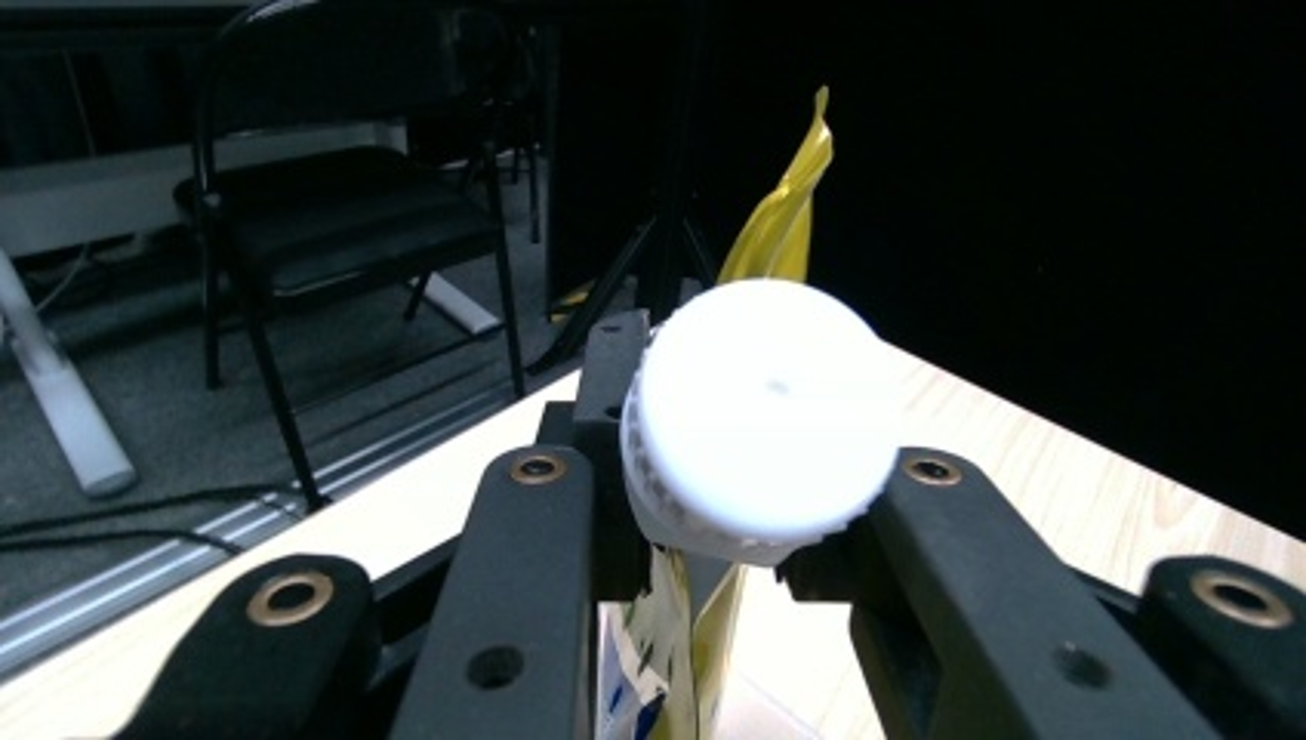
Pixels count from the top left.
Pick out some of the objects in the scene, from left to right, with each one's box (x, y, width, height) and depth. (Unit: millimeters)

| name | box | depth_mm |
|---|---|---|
| black folding chair | [176, 0, 348, 506] | 993 |
| black tripod | [527, 0, 188, 373] | 1471 |

